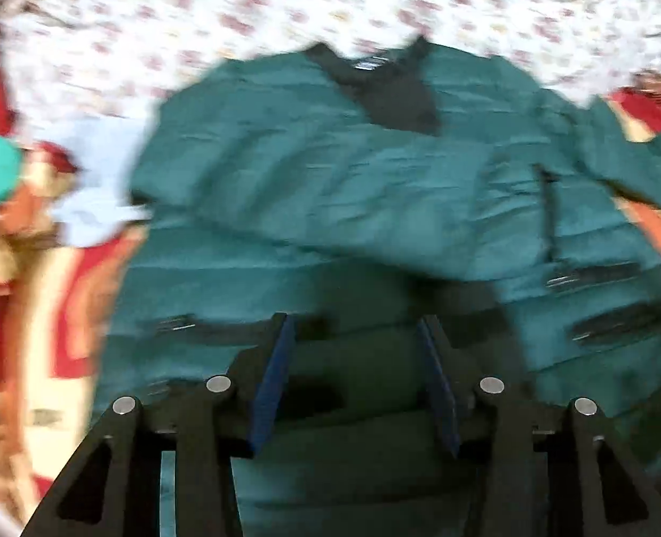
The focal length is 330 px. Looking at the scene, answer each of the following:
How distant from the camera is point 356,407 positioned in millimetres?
153

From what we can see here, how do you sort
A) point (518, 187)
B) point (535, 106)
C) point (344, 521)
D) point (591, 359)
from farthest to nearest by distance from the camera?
1. point (535, 106)
2. point (518, 187)
3. point (591, 359)
4. point (344, 521)

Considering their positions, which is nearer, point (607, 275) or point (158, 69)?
point (607, 275)

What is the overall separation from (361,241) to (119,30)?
21.51 inches

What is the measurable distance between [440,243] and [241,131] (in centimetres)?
18.0

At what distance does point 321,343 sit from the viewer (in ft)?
0.580

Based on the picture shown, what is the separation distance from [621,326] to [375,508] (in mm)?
193

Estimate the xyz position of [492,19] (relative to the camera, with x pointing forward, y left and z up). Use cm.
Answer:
(36.0, -25.1, 39.1)

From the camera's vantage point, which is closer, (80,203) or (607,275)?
(607,275)

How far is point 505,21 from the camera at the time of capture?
36.0 centimetres

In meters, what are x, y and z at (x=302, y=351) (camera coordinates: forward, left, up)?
(0.176, 0.015, -0.045)

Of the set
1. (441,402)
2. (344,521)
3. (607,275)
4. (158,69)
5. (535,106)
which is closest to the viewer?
(441,402)

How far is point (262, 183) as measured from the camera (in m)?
0.228

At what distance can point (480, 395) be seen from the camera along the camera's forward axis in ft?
0.227

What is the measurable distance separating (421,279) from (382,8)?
40.3 cm

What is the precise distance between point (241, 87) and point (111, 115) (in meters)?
0.275

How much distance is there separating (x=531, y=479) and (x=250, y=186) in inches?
8.99

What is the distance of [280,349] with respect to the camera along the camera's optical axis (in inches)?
4.03

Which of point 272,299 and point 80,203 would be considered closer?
point 272,299

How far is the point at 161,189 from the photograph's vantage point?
22.1cm

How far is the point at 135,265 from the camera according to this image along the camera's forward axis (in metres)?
0.209

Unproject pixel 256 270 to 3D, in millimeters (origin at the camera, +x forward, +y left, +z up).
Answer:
(212, 49, -2)

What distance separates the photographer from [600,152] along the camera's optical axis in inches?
9.80
